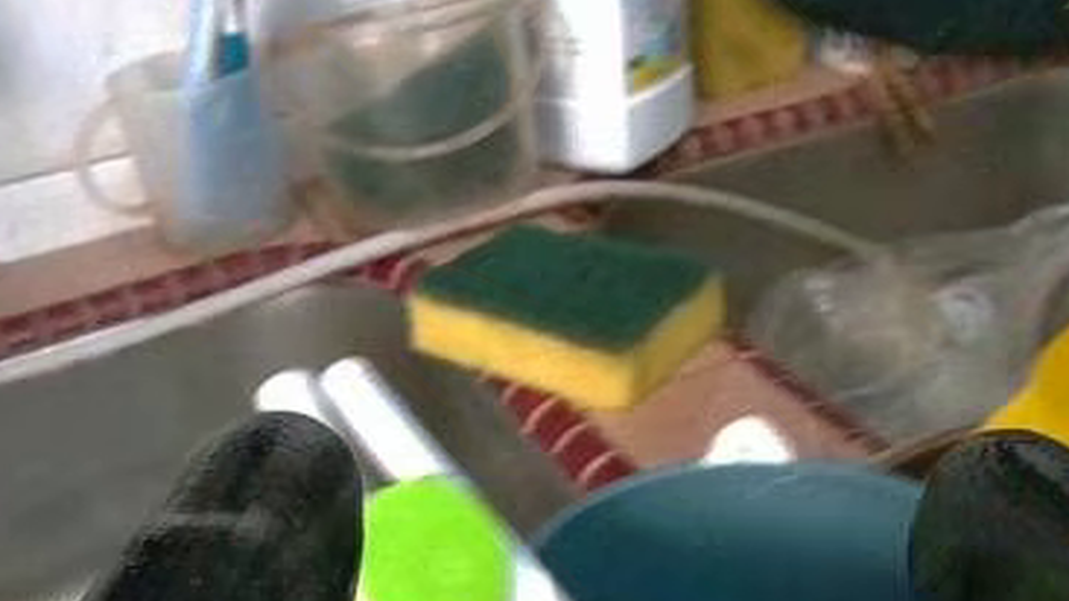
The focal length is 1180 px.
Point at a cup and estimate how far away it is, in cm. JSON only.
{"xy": [205, 144], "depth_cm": 51.2}
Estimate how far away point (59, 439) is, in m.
0.511
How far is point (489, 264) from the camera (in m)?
0.444
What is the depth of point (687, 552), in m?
0.217
